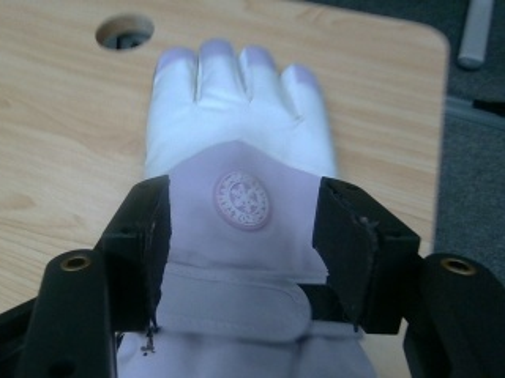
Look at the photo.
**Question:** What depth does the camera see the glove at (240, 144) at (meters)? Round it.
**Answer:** It's about 0.18 m away.

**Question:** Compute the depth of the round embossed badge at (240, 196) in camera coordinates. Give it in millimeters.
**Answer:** It's roughly 160 mm from the lens.

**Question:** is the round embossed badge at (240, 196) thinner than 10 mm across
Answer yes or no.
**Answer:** no

